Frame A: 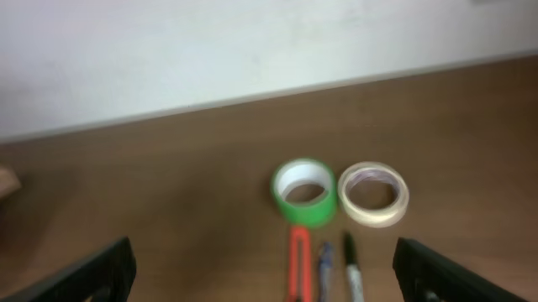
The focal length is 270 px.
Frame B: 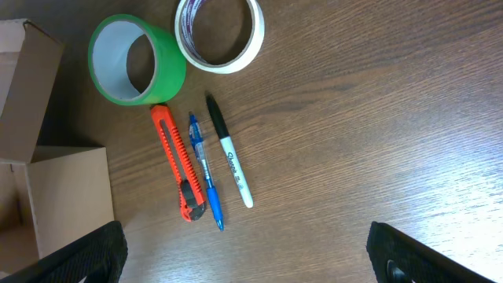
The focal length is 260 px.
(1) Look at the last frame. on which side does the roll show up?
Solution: left
